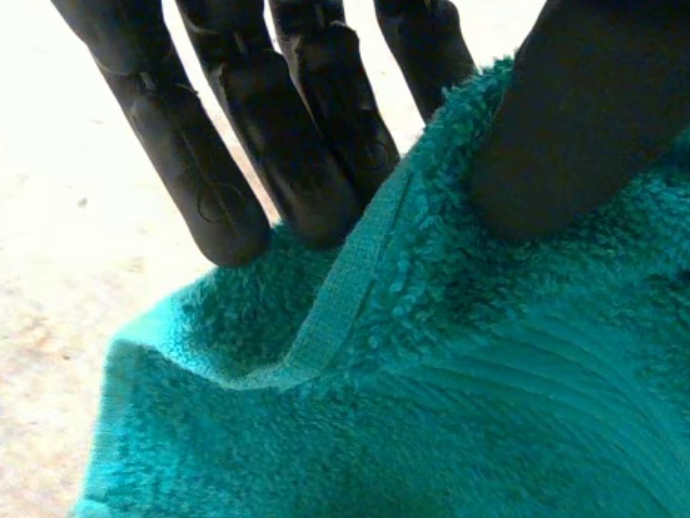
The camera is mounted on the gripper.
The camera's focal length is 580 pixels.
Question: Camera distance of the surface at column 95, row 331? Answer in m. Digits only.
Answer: 0.610

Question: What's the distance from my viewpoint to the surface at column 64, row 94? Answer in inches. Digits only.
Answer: 25.3

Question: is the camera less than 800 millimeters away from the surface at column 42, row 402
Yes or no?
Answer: yes

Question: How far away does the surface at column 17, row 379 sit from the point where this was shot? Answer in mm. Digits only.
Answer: 585

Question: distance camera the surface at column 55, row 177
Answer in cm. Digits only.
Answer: 62.5

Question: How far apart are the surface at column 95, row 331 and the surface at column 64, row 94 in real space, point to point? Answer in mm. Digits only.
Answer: 257

